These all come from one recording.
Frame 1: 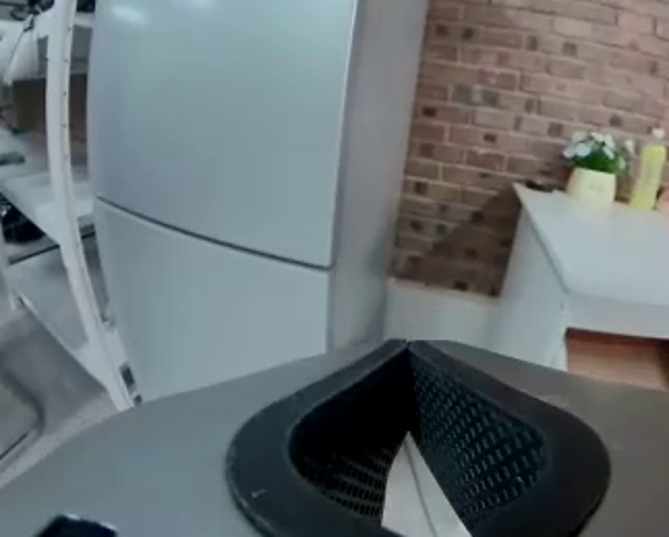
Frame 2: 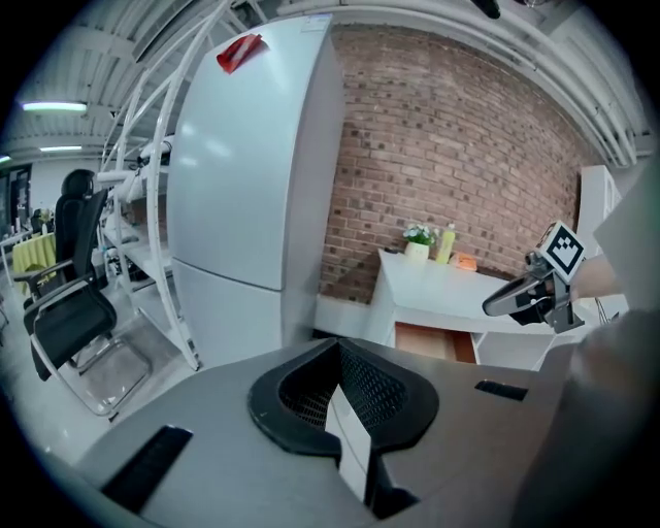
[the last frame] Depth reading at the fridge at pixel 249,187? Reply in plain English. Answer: The estimated depth of the fridge at pixel 249,187 from the camera is 12.5 inches.
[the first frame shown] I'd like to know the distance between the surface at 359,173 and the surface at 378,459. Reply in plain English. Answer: As the crow flies, the surface at 359,173 to the surface at 378,459 is 14.8 inches.
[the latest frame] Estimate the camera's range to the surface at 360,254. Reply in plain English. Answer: The scene depth at the surface at 360,254 is 36.7 inches.
